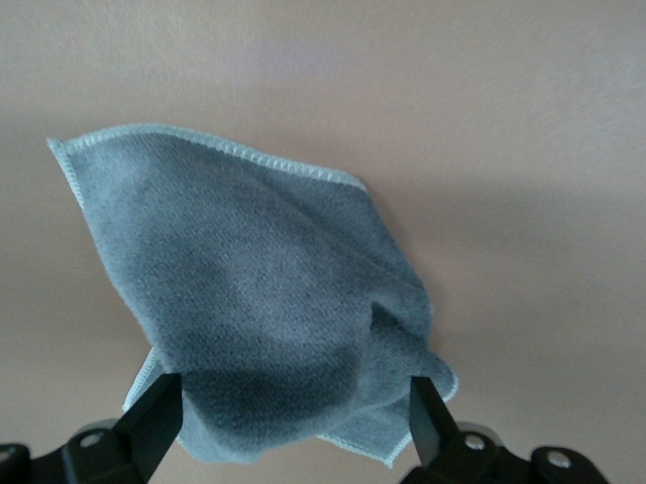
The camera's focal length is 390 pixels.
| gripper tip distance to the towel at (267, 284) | 4.5 cm |
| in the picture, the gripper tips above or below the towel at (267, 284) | below |
